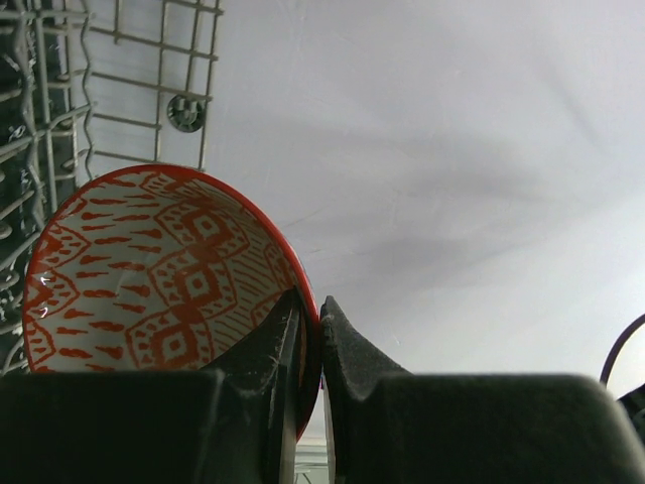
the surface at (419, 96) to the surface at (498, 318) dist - 33.3 cm.
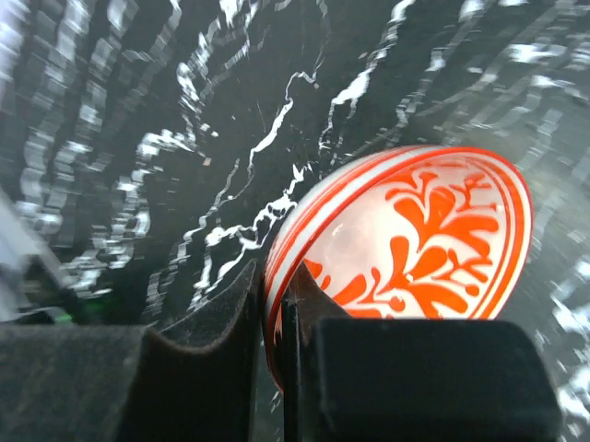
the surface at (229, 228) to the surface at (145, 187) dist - 10.1 cm.
